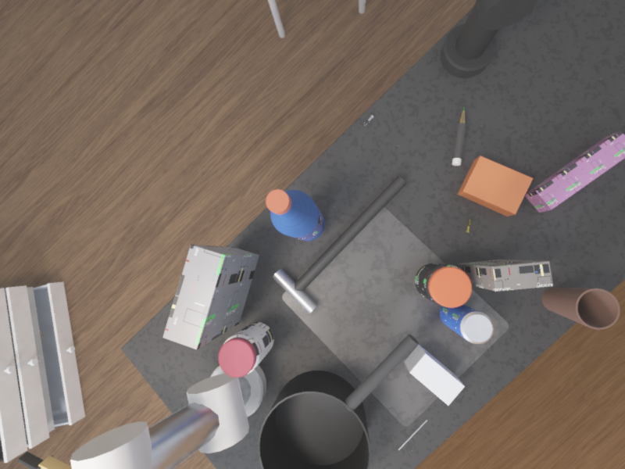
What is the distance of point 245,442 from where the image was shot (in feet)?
2.285

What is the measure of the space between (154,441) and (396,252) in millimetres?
529

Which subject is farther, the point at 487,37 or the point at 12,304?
the point at 12,304

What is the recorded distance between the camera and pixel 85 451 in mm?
424

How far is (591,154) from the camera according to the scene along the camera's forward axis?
613 mm

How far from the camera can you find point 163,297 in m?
1.499

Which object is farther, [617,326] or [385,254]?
[617,326]

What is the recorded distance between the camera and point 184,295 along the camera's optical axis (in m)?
0.526

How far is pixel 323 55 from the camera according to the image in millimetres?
1484

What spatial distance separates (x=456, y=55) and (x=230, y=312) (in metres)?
0.692

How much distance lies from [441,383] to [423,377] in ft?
0.109

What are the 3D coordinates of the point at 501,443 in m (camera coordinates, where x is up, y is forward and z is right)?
(-0.598, 0.924, 0.542)

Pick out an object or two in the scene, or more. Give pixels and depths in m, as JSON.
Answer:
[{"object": "box", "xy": [433, 374], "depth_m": 0.601}, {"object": "marker", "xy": [459, 140], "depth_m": 0.668}, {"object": "jar", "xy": [444, 284], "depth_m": 0.552}]

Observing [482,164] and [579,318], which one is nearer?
[579,318]

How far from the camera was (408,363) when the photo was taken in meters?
0.641

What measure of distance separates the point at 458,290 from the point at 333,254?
9.68 inches

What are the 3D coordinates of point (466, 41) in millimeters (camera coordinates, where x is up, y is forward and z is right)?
(369, 619, 296)

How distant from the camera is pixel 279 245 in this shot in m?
0.715
